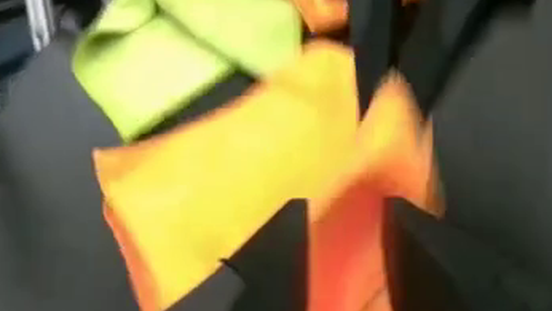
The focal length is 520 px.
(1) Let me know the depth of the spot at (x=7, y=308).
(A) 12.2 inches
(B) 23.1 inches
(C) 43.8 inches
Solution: (A)
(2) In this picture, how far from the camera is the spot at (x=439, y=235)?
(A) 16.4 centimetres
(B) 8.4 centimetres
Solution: (B)
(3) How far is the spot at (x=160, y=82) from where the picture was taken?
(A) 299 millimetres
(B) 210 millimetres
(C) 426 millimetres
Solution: (C)
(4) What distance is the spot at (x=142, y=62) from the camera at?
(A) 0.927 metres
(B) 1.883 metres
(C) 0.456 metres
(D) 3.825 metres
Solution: (C)
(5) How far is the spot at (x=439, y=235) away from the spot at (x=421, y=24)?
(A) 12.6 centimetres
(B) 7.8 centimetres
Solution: (B)
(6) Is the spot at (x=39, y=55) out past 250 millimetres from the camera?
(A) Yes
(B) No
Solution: (A)
